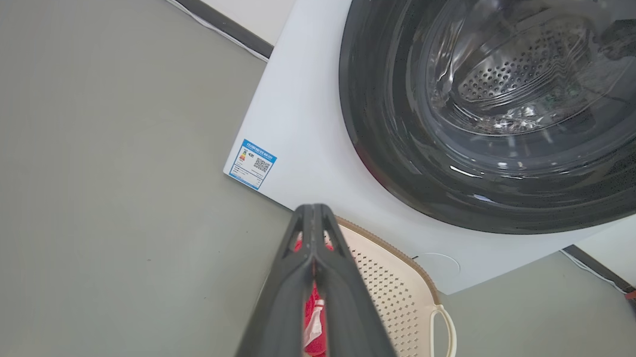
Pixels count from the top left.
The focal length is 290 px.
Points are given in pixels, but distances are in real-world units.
1. How far does point (472, 139) sit from point (412, 80)? A rough figure will do.
It comes to 14 cm.
2. What is the distance between the camera and point (587, 270)? A rough figure will do.
That's 113 cm.
3. Find out if point (62, 51) is farther than 26 cm from the camera
Yes
4. Which one is closer to the lens, point (436, 200) or point (412, 80), in this image?
Point (412, 80).
5. Estimate the distance that separates point (20, 206) and point (62, 51). A rough figure will do.
About 40 cm, straight-line.
6. Give the 3D distance separating point (635, 128) and point (436, 200). A rough figure will do.
Estimated: 27 cm.
7. Estimate the camera's range to point (635, 128). A rough figure will do.
Close to 36 cm.
